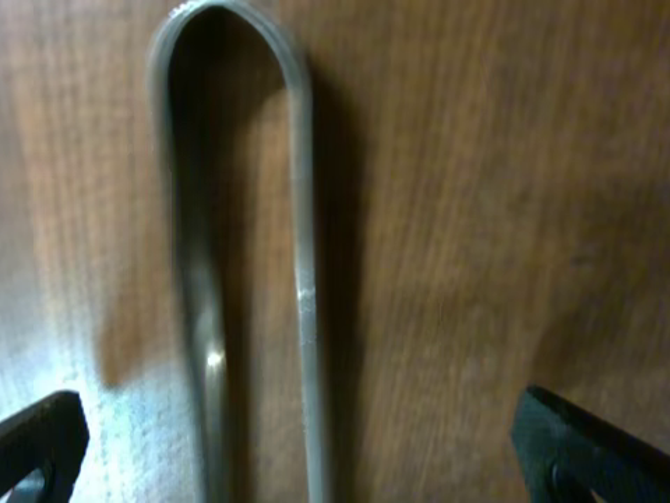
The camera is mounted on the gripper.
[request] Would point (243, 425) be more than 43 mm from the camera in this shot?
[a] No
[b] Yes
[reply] [b] Yes
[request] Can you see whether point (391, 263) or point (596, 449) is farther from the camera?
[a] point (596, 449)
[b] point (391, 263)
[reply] [b] point (391, 263)
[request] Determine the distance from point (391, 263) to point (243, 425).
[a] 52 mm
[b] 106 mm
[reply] [a] 52 mm
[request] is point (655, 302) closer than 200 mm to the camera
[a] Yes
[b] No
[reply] [a] Yes
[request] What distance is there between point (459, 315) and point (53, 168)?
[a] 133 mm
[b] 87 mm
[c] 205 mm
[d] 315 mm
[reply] [b] 87 mm
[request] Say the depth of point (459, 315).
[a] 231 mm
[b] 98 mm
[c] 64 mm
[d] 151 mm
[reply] [b] 98 mm
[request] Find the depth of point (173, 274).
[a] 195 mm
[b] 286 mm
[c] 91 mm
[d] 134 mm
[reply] [c] 91 mm
